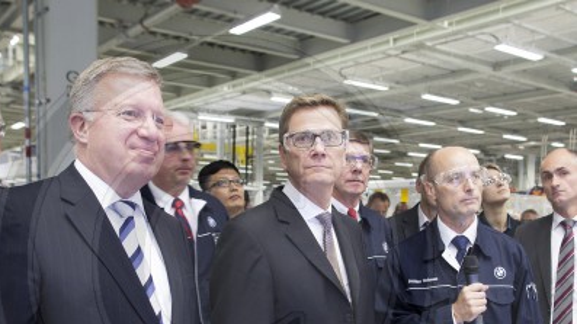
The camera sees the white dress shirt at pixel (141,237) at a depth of 189.0 centimetres.
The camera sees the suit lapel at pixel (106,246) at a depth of 173.6 centimetres.
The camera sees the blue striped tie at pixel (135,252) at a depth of 185.5 centimetres.
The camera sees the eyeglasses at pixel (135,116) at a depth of 187.5 centimetres.
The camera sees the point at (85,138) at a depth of 188.9 centimetres.
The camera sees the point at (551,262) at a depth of 312.5 centimetres.
